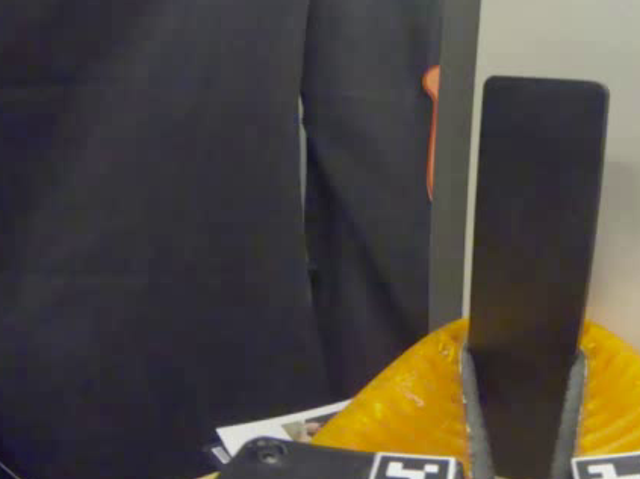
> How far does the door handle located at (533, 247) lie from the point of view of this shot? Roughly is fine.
5 inches.
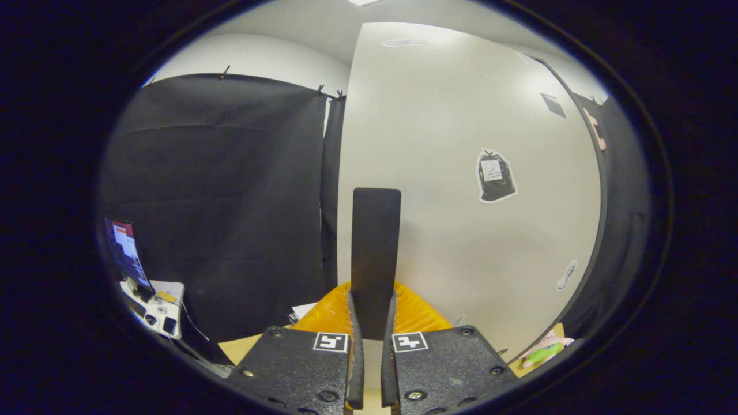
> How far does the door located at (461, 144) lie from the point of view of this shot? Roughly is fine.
5 inches.
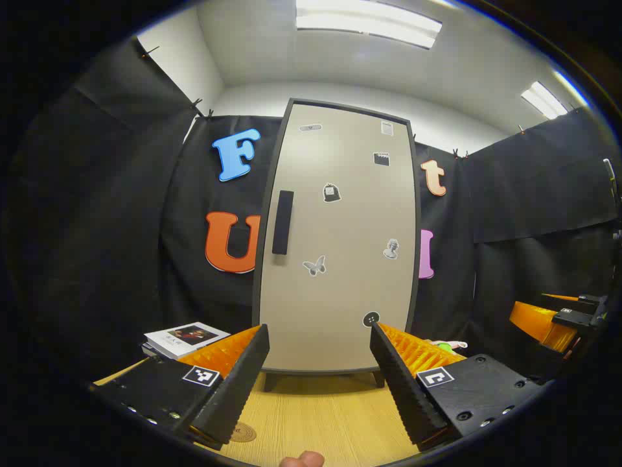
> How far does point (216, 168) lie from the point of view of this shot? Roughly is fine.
37 inches.
